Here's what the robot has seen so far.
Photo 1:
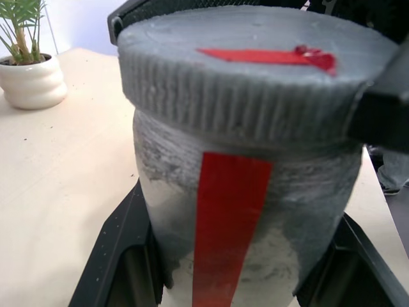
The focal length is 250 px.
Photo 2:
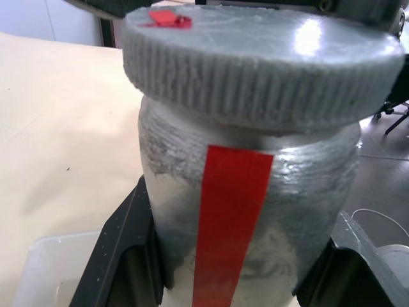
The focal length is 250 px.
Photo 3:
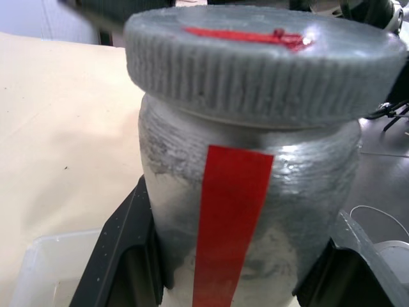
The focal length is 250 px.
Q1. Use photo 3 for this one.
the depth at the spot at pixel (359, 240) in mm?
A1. 61

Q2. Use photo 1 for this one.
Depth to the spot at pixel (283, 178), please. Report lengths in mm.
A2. 54

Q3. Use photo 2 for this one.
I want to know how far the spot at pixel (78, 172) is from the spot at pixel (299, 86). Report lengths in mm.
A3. 299

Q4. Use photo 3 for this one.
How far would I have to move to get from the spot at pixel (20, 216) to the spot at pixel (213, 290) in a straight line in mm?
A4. 254

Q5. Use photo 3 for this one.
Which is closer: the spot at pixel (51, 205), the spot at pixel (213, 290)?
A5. spot at pixel (213, 290)

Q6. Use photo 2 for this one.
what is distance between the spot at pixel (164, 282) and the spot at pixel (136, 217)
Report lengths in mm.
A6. 22

